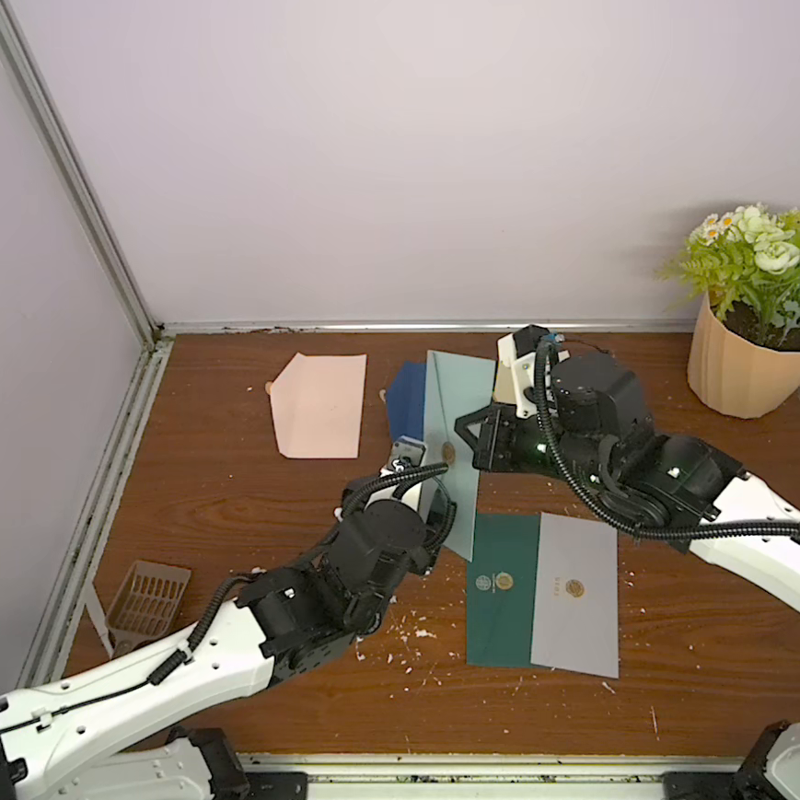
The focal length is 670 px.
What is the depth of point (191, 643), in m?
0.502
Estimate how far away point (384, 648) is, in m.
0.867
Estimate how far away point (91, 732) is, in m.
0.441
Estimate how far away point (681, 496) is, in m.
0.507
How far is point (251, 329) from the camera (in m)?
1.278
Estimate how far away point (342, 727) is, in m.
0.815
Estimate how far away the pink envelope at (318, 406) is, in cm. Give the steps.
Real span ≈ 15.4 cm
Opposite edges: (272, 406), (364, 406)
Span in pixels = 364 - 272 = 92 px
Depth = focal length × real span / span in pixels = 670 × 15.4 / 92 = 112.2 cm
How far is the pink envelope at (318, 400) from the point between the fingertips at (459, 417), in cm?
45.8
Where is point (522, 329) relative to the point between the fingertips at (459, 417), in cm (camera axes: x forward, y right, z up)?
-6.4, 5.9, 9.1
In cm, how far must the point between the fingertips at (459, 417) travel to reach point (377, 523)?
19.8
